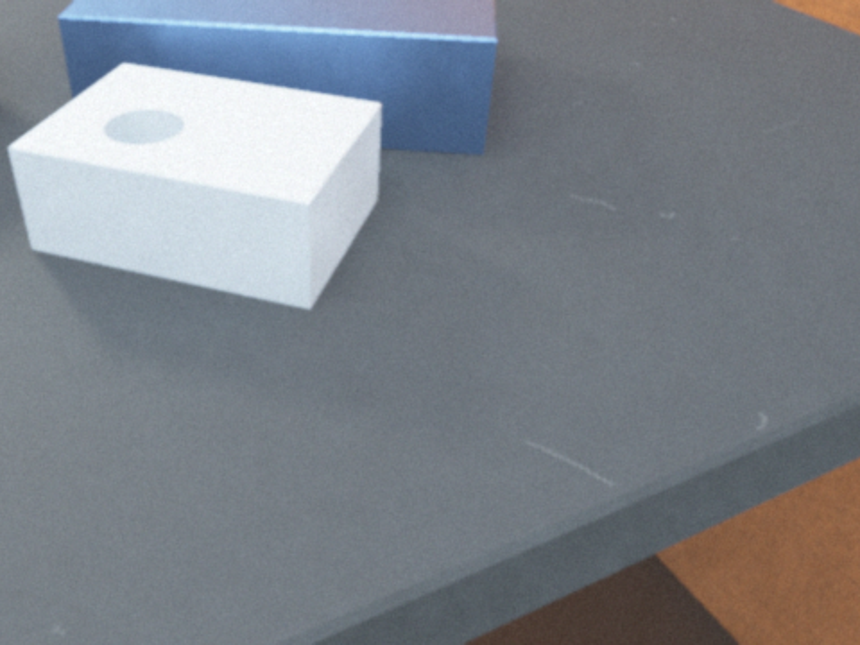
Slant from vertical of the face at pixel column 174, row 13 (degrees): 89
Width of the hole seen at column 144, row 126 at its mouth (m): 0.024
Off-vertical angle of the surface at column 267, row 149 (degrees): 90
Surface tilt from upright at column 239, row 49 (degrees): 0
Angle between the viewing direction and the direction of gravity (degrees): 52
